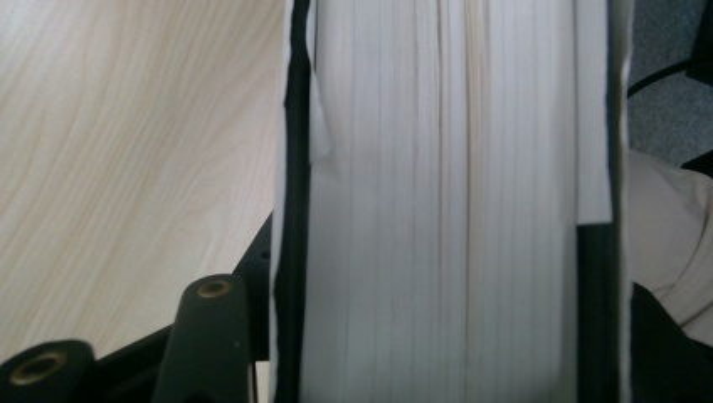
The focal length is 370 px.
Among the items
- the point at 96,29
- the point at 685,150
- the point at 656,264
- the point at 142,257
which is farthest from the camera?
the point at 685,150

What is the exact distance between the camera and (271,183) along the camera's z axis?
0.255 meters

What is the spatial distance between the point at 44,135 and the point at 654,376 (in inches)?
13.27

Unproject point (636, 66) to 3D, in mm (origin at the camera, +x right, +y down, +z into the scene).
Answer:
(773, -370, 991)

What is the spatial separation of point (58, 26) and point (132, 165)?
12.1cm

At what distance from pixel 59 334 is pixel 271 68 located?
0.752 ft

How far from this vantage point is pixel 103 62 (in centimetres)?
26.2

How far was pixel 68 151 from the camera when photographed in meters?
0.252

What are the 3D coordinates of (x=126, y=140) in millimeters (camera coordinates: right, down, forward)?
(-161, -43, 255)

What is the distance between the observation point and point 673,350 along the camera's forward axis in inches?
2.37

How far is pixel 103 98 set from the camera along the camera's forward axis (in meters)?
0.258

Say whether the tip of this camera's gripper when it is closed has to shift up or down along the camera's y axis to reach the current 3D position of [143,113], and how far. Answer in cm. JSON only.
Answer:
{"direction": "up", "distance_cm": 6.9}

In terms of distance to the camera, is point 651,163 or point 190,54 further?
point 651,163

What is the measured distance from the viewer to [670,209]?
31.6 cm

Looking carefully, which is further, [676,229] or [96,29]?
[676,229]

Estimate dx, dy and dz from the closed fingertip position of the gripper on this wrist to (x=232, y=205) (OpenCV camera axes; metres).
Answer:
(-0.095, -0.003, 0.139)

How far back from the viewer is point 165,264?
0.799ft

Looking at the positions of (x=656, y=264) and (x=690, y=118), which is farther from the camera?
(x=690, y=118)

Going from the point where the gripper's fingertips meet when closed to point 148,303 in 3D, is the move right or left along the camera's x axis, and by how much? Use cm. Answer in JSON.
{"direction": "left", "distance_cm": 14.7}

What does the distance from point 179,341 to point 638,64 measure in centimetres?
129.7

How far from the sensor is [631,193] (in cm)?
32.3

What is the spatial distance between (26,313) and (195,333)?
0.853 ft

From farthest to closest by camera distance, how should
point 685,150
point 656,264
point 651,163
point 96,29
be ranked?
point 685,150 → point 651,163 → point 656,264 → point 96,29

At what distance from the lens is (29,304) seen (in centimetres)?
23.6

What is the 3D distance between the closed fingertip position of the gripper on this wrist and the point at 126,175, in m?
0.220

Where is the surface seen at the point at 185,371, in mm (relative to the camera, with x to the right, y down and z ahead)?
(-25, 26, 54)

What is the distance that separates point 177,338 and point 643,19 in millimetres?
1372
